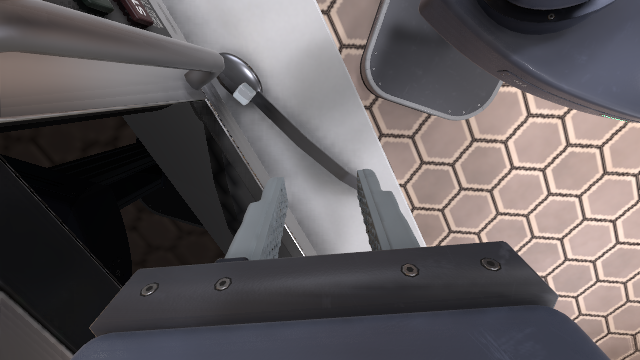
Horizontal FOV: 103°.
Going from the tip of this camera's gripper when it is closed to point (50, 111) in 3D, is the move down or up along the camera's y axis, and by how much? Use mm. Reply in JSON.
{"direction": "up", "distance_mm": 42}

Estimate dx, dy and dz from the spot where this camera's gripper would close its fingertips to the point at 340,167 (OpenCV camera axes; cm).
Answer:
(2.9, -2.3, 21.4)

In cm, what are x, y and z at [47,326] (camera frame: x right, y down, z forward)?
(-11.4, 6.1, 10.7)

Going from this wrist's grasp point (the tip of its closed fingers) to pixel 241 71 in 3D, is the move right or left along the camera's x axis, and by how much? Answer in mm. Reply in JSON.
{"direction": "left", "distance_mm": 109}

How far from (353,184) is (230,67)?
0.243 meters

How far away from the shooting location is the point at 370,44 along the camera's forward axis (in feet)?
2.831

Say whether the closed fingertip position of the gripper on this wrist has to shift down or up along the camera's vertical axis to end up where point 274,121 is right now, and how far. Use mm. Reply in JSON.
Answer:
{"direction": "up", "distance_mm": 88}

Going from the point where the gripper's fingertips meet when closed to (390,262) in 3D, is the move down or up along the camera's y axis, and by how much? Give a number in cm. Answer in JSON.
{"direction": "down", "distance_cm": 1.8}

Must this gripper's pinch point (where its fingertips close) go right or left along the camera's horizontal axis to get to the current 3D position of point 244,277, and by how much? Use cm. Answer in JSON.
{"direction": "left", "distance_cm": 2.2}

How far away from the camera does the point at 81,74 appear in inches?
6.68

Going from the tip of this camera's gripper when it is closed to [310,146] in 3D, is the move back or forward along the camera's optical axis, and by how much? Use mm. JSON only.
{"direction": "forward", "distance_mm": 202}

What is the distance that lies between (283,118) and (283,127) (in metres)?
0.012

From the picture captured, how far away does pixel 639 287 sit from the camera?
4.637 feet

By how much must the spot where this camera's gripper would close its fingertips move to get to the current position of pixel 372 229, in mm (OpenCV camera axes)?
(22, 17, -53)

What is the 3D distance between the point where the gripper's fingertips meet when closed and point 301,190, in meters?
0.267

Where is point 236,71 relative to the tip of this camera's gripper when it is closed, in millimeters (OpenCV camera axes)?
(-116, -154, 190)

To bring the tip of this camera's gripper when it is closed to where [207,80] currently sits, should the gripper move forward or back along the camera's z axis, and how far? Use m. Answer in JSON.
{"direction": "forward", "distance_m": 0.124}

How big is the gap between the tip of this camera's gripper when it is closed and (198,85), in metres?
0.219

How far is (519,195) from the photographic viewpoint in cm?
127.3
